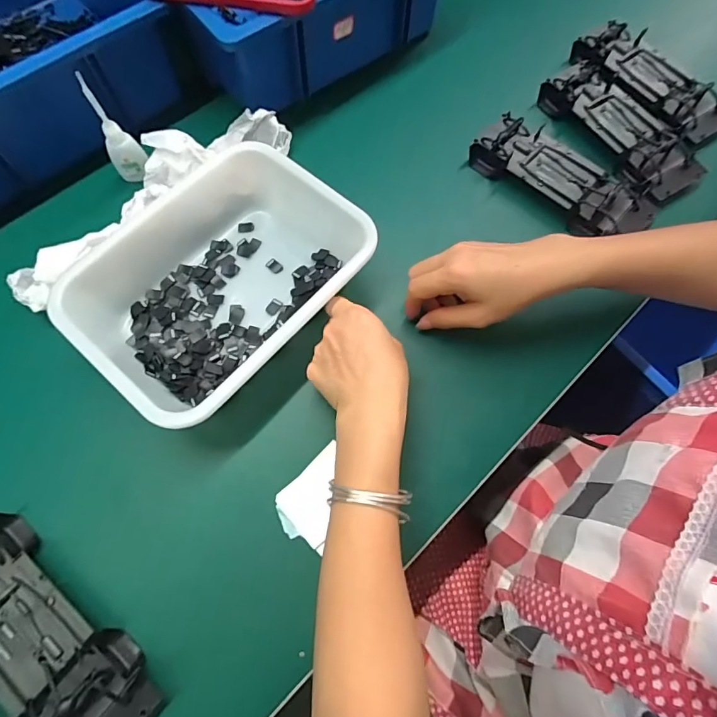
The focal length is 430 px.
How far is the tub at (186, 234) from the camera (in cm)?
39.6
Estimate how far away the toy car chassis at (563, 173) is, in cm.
46.1
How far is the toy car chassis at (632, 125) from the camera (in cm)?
48.3
